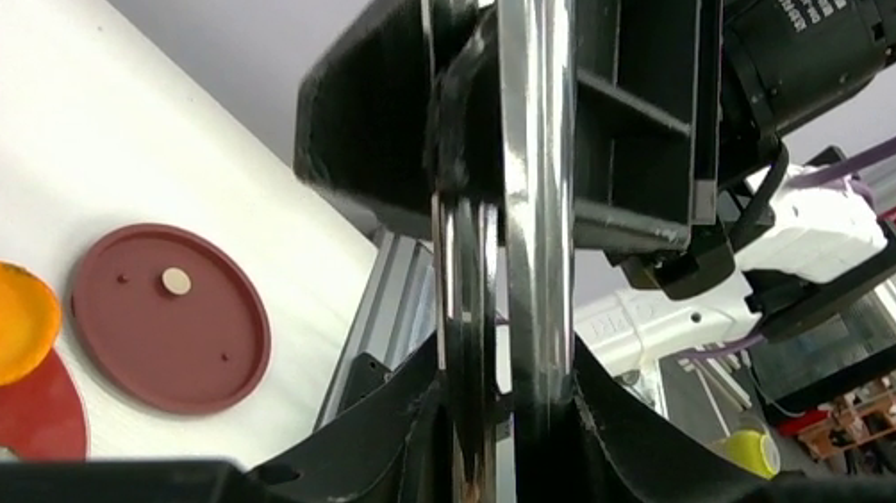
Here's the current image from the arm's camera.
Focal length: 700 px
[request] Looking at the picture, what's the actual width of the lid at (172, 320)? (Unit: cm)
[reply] about 14.2 cm
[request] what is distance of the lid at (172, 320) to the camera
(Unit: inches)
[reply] about 19.0 in
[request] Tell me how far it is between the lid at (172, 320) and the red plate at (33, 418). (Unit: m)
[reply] about 0.130 m
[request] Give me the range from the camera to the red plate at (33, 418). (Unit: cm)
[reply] about 36.0 cm
